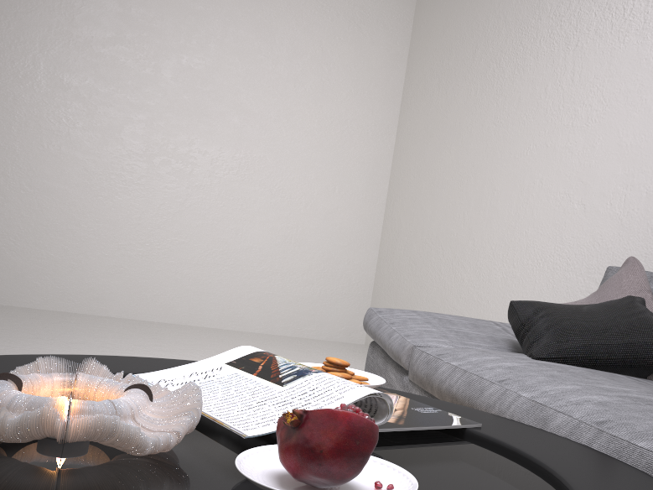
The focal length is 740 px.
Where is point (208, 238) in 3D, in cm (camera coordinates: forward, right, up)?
(551, -86, 5)

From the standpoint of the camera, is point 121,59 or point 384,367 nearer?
point 384,367

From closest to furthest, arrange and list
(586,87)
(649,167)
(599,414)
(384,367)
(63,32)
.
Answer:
(599,414), (384,367), (649,167), (586,87), (63,32)

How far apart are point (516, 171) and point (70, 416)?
3.52m

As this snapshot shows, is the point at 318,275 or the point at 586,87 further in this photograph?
the point at 318,275

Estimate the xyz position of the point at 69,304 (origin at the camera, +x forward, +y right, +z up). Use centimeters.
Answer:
(527, -176, -41)

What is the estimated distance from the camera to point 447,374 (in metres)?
1.78

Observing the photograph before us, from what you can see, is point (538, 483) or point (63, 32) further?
point (63, 32)

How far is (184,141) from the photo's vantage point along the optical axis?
5.45m

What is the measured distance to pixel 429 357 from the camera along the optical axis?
1915mm

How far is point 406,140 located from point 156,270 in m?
2.08

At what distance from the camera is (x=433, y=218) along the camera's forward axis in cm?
491

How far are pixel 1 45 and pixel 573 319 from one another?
4511mm

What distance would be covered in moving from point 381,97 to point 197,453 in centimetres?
530

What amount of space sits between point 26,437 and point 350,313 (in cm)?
520

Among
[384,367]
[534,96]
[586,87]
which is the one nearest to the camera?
[384,367]

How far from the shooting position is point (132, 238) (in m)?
5.37

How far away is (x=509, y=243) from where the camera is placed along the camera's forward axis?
3892 millimetres

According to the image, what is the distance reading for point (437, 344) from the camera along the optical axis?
2077mm

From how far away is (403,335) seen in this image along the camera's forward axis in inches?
84.4

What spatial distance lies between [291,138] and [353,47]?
0.88 metres

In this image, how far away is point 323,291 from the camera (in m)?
5.75

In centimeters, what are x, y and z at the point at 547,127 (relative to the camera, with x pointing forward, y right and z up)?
(369, 112, 60)
